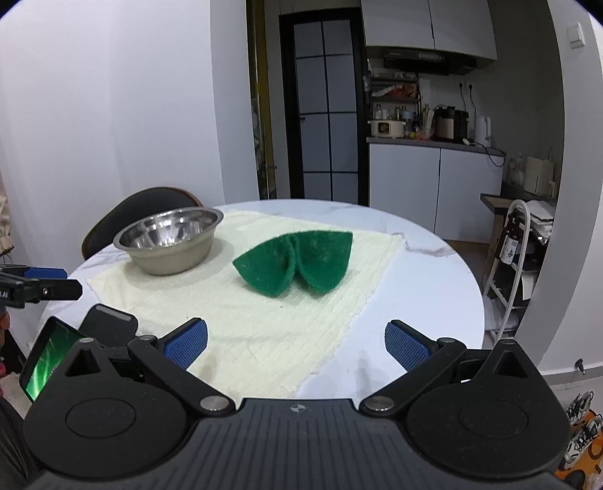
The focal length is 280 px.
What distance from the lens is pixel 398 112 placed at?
1.77 meters

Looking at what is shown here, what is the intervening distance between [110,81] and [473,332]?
1194 mm

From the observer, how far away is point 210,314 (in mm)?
264

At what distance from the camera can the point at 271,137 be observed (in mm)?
2182

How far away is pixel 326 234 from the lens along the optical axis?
29.1 centimetres

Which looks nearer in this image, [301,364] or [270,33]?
[301,364]

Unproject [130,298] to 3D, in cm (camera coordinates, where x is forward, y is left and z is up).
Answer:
(30.9, 21.1, -5.2)

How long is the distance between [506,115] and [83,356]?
97.86 inches

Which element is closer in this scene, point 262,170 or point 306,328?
point 306,328

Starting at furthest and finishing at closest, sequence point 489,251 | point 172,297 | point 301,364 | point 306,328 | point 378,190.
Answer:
point 378,190 → point 489,251 → point 172,297 → point 306,328 → point 301,364

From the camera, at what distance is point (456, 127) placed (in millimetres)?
1594

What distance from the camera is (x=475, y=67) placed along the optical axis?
1.29 m

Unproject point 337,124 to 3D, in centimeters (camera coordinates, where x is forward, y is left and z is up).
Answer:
(211.0, -32.8, 108.4)

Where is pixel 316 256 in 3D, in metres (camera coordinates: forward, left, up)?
(0.297, -0.020, 0.001)

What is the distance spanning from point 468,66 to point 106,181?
7.112 ft

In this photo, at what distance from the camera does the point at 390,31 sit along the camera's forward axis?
1327 millimetres

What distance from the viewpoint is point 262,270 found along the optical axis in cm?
29.1

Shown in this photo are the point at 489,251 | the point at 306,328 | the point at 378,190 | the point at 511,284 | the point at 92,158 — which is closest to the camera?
the point at 306,328

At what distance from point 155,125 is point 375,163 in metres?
1.37

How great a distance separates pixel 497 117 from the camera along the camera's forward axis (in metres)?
1.55

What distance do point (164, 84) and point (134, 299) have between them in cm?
71.3

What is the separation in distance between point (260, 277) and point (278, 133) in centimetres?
217.5
